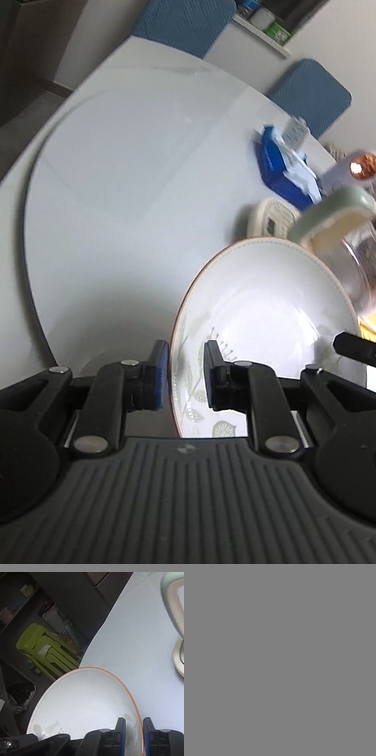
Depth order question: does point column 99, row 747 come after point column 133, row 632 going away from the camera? no
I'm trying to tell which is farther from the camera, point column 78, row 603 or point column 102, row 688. point column 78, row 603
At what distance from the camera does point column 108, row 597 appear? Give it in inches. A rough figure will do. 53 inches
